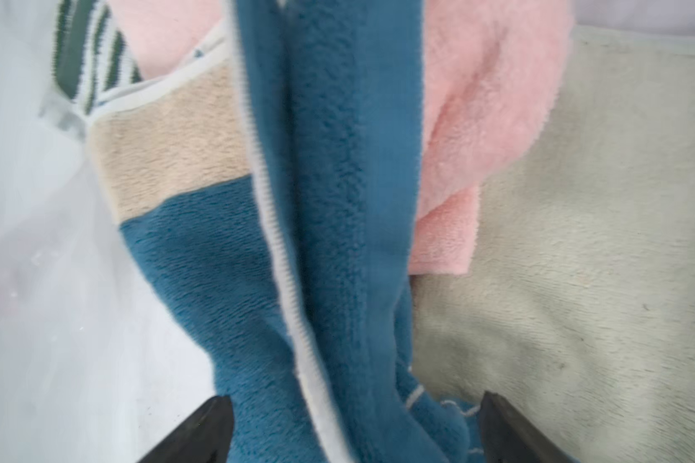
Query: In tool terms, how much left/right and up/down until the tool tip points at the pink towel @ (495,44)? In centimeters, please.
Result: right by 4.3cm, up by 10.3cm
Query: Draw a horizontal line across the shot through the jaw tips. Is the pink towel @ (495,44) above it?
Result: yes
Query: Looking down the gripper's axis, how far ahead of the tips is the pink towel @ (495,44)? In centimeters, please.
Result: 4.6cm
